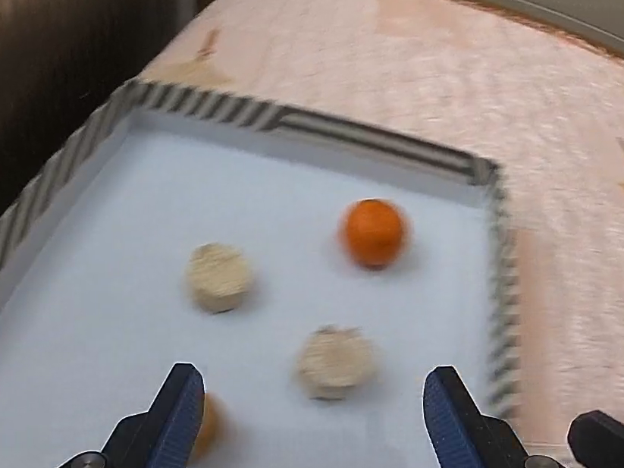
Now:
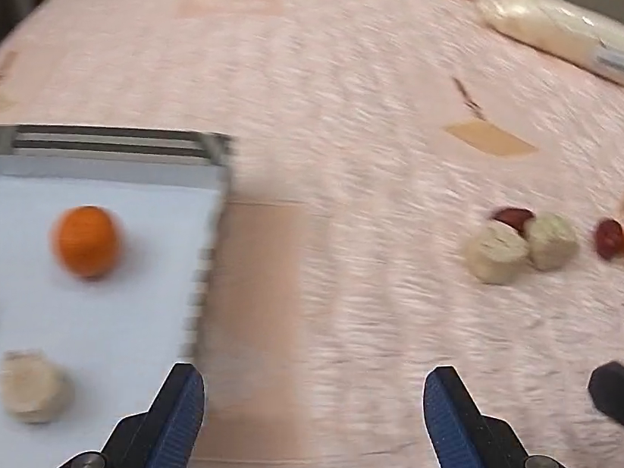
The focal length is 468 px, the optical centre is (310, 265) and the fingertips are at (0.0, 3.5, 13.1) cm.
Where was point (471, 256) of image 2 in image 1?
out of view
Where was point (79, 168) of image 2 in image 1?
[340, 160]
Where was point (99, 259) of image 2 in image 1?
[393, 252]
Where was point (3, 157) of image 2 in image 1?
[254, 133]
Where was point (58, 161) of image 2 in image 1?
[318, 150]
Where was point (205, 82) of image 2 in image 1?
[426, 102]
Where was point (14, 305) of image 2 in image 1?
[285, 281]
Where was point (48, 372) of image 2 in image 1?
[362, 350]
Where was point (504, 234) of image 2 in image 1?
out of view
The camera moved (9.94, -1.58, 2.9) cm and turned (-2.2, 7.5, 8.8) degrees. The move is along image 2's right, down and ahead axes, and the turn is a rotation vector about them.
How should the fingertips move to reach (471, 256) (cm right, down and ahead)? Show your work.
In image 1: out of view, so can't triangulate
Depth by eye ≈ 22.8 cm
Right of the camera ≈ 8.2 cm
Down from the camera ≈ -0.5 cm
Offset = (right, down, depth) − fingertips = (8.2, -0.5, 22.8) − (0.0, 3.5, 13.1) = (8.2, -4.0, 9.7) cm
Between the fingers? no
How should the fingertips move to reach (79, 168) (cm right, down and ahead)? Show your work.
In image 1: (340, 160)
Lens distortion: too large to triangulate
Depth by eye ≈ 23.0 cm
Right of the camera ≈ -12.6 cm
Down from the camera ≈ -5.3 cm
Offset = (right, down, depth) − fingertips = (-12.6, -5.3, 23.0) − (0.0, 3.5, 13.1) = (-12.6, -8.8, 9.9) cm
Between the fingers? no
